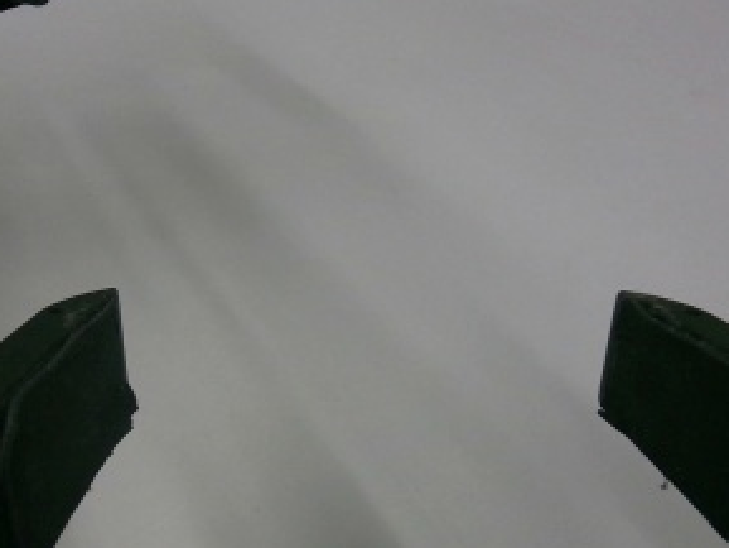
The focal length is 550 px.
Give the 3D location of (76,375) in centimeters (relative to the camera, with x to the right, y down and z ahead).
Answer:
(-3.6, 1.3, 6.5)

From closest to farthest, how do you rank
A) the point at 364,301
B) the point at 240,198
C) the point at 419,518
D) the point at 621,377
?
the point at 621,377
the point at 419,518
the point at 364,301
the point at 240,198

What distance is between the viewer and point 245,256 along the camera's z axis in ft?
0.733

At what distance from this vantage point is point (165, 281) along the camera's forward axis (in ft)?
0.709

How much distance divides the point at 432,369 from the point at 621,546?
0.071 m

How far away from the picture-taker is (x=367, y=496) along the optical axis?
16.2cm

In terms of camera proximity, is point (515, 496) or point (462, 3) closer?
point (515, 496)

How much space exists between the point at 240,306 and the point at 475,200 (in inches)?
4.29

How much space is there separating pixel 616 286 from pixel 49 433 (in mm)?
198

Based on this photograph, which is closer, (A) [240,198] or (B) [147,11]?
(A) [240,198]

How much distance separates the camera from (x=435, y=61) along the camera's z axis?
0.311m

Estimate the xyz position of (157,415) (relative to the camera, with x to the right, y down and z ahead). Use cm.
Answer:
(-7.0, 4.8, 17.9)

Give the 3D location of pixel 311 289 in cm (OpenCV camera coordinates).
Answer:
(-2.1, 0.6, 21.2)

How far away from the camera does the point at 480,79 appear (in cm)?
29.8

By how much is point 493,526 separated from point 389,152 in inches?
6.61

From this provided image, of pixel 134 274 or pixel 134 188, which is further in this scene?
pixel 134 188

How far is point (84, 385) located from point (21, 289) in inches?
7.24

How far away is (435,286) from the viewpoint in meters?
0.211

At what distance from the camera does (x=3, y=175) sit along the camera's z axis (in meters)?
0.264

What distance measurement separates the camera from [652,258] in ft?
0.710

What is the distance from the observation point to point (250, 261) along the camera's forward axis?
0.222m

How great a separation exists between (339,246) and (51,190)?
14.8cm

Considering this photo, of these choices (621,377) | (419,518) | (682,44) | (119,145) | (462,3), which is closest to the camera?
(621,377)
